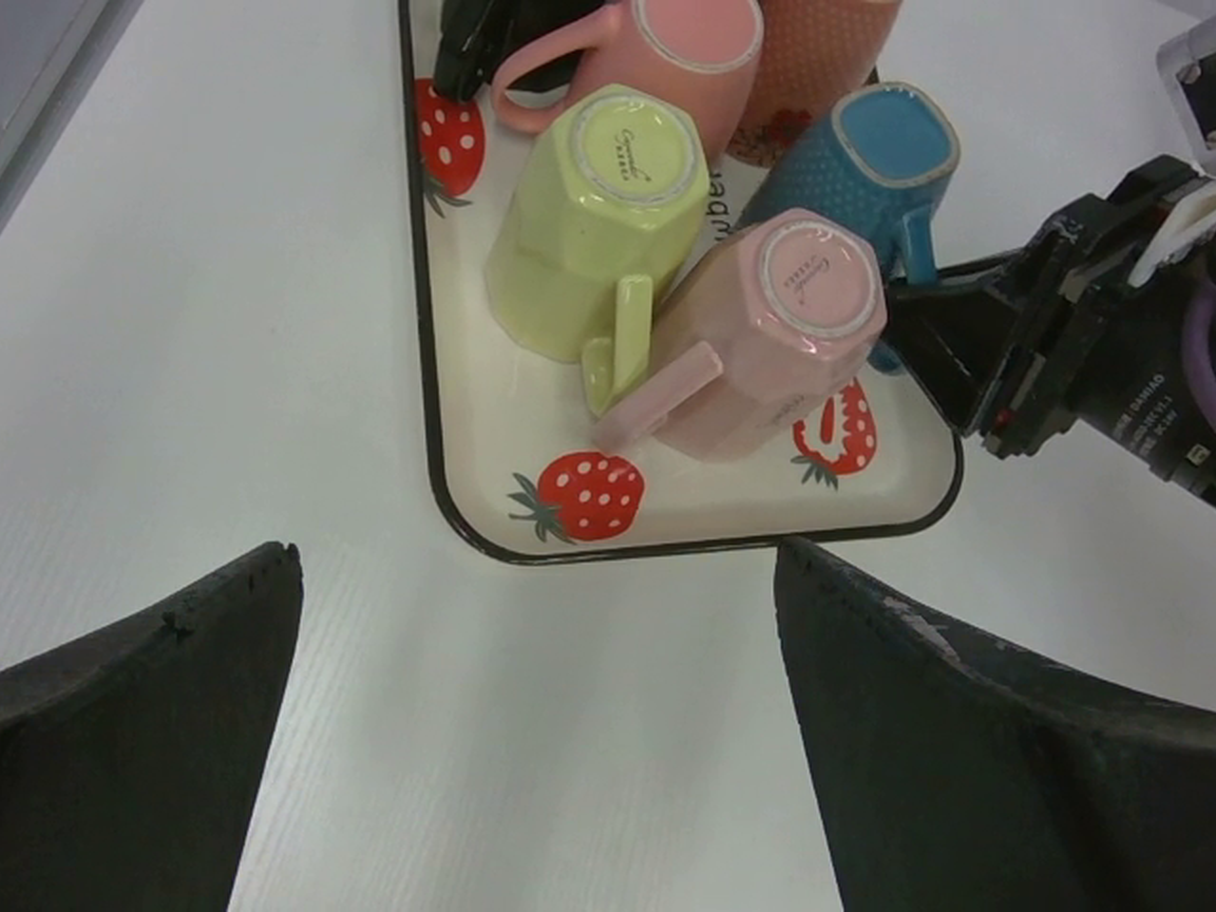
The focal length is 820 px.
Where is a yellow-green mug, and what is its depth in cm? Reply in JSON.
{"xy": [601, 223], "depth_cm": 29.6}
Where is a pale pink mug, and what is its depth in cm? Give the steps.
Position in the image: (675, 48)
Opposite edges: (521, 48), (752, 83)
Size in pixels = sqrt((752 - 521)^2 + (83 - 48)^2) = 234 px
Actual size: about 10.0 cm
Distance = focal length * actual size / size in pixels = 820 * 10.0 / 234 = 35.0 cm
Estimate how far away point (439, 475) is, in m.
0.355
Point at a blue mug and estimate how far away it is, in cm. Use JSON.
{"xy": [865, 171], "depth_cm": 32.8}
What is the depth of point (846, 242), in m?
0.308
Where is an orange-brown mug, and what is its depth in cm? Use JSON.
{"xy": [825, 37], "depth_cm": 36.7}
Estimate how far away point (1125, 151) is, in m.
0.501
